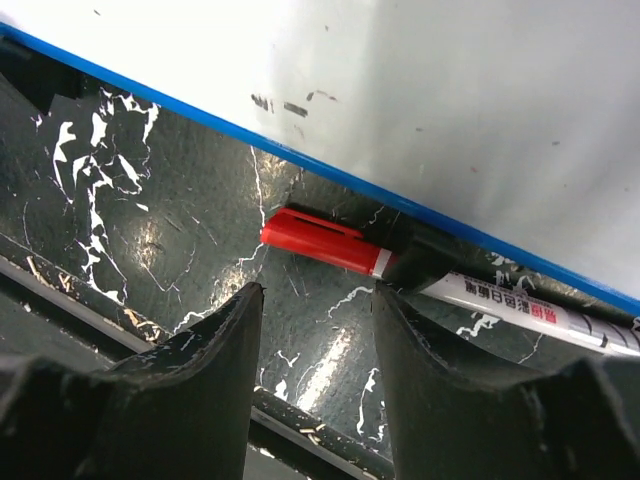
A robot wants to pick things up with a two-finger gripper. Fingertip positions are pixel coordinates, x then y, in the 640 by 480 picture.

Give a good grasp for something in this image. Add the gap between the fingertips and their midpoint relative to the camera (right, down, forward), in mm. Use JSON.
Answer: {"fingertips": [[317, 278], [347, 193]], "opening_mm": 38, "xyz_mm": [3, -2, 145]}

